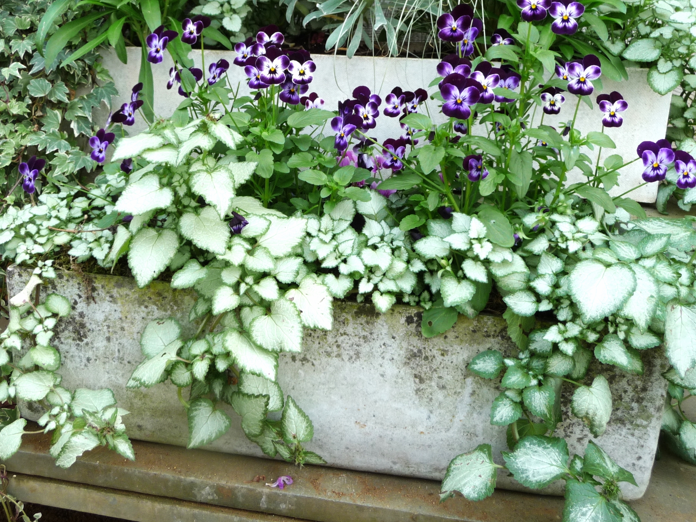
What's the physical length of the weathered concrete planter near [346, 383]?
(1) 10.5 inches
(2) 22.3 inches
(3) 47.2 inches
2
